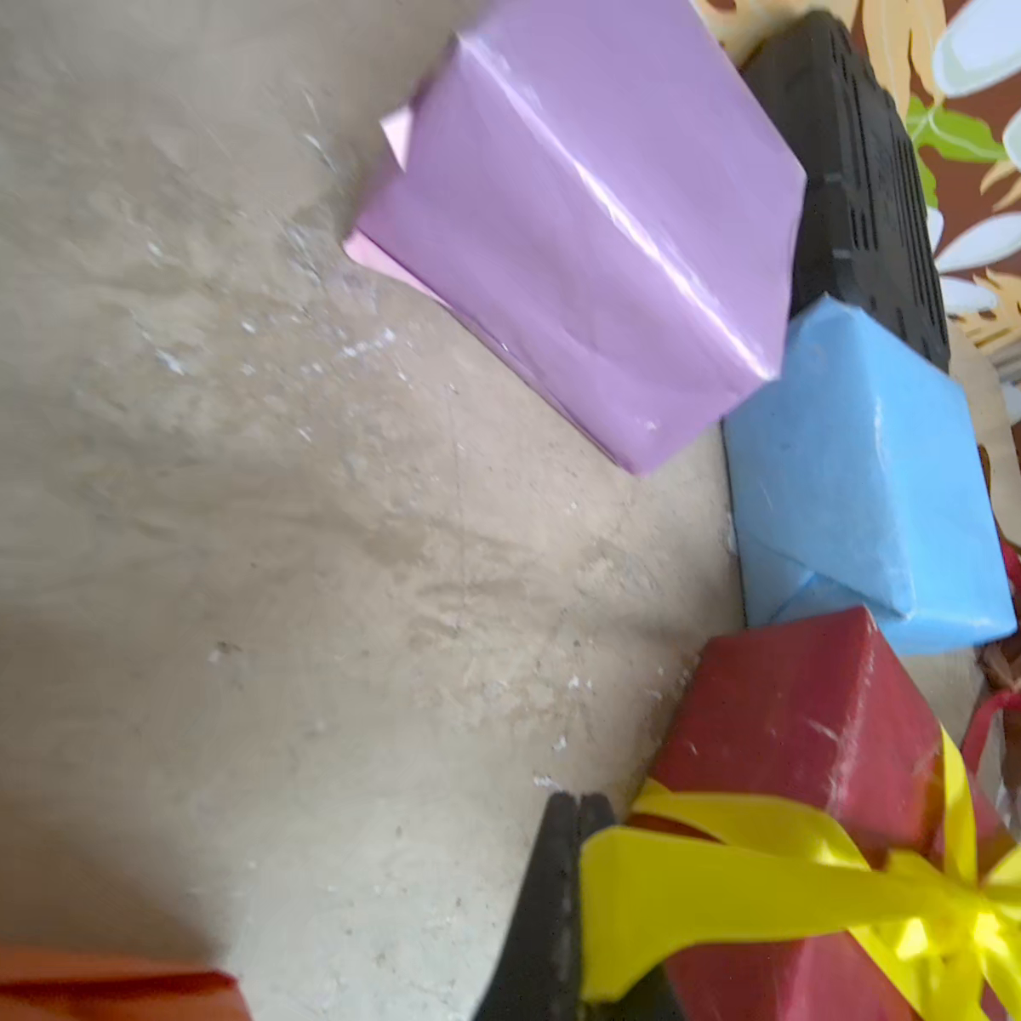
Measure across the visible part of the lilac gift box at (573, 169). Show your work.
Actual size: about 13.0 cm
Edge pixels: (440, 65), (784, 335)
Size in pixels = sqrt((784 - 440)^2 + (335 - 65)^2) = 437 px
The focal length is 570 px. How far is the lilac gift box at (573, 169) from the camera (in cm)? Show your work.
Depth = focal length * actual size / size in pixels = 570 * 13.0 / 437 = 17.0 cm
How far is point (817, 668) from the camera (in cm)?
19.9
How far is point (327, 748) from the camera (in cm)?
15.5
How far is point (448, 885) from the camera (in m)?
0.166
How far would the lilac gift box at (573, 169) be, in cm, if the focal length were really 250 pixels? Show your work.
Depth = focal length * actual size / size in pixels = 250 * 13.0 / 437 = 7.4 cm
